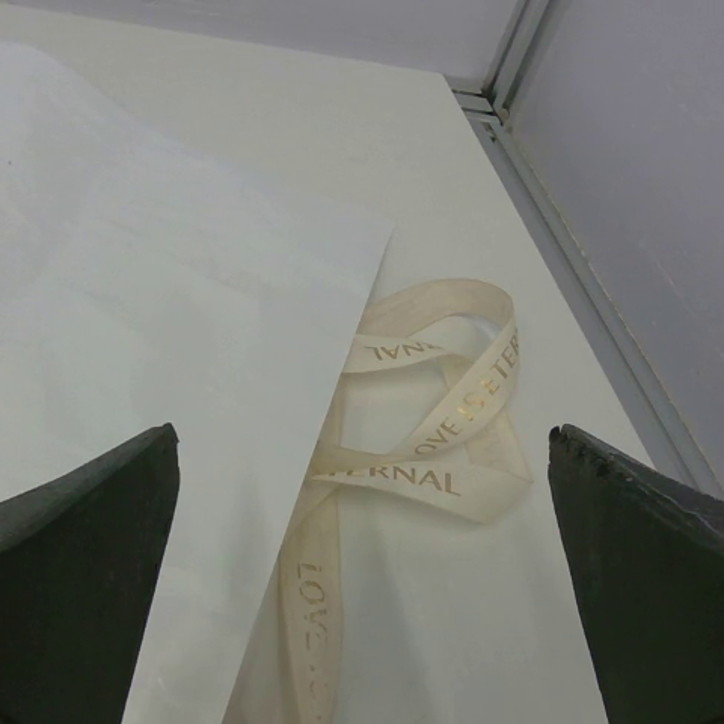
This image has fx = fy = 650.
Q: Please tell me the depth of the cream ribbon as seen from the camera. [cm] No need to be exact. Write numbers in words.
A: Twenty-seven centimetres.
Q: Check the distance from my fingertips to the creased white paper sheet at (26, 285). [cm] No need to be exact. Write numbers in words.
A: Twenty centimetres.
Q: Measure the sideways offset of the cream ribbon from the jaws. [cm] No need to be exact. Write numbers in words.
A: Five centimetres to the right.
